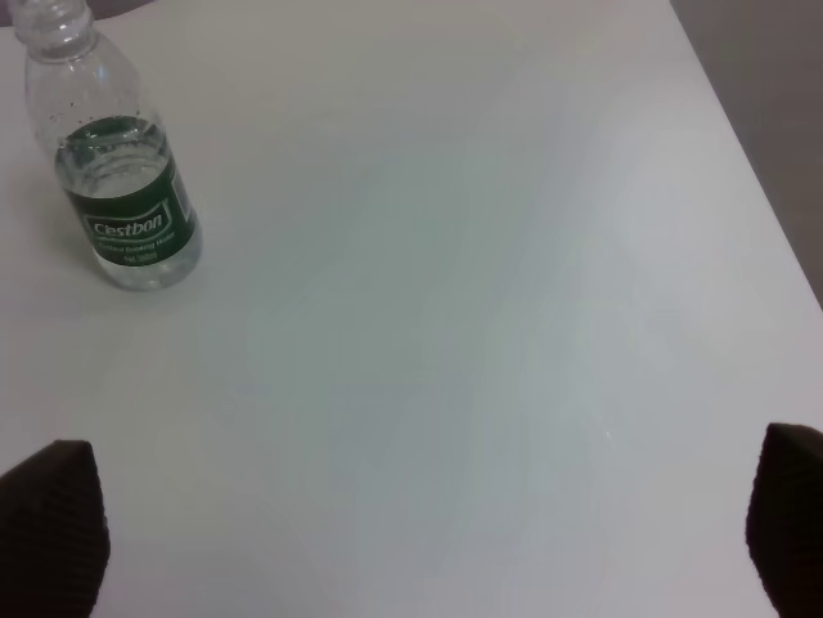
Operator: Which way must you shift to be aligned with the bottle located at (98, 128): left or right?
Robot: Confirmed: left.
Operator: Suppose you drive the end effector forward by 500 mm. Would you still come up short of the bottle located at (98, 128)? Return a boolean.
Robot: false
